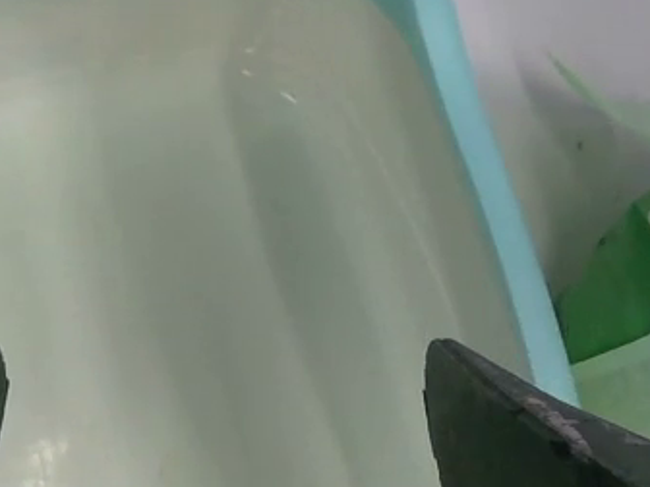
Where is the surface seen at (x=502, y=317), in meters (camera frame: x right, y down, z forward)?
(0.062, 0.027, 0.279)

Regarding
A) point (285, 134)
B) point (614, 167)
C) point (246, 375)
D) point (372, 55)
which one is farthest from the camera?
point (614, 167)

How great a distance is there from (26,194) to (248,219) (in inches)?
4.66

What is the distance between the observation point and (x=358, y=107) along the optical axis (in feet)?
1.349

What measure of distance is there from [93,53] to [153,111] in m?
0.045

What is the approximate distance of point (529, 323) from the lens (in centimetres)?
26.8

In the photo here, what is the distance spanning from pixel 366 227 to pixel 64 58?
0.184m

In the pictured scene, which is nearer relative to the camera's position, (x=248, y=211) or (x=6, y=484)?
(x=6, y=484)

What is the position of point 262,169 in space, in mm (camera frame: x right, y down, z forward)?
(-35, -41, 414)

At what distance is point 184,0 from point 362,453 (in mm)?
245

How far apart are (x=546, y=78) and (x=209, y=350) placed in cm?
26.1

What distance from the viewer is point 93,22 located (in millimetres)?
354

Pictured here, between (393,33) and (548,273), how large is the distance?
206mm

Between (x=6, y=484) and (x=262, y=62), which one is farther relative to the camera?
(x=262, y=62)

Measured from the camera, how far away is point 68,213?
0.383 metres

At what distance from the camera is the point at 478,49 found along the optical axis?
1.534 feet

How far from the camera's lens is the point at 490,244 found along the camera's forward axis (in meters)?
0.274

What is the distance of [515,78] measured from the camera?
469 mm

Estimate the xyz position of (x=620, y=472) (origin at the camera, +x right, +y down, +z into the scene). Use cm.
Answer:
(3.2, 2.5, 8.7)

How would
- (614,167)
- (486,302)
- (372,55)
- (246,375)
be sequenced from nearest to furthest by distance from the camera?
(486,302) < (372,55) < (246,375) < (614,167)

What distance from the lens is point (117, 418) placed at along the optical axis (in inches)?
14.64

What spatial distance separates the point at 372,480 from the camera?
0.397 meters

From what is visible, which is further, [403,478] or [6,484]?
[403,478]
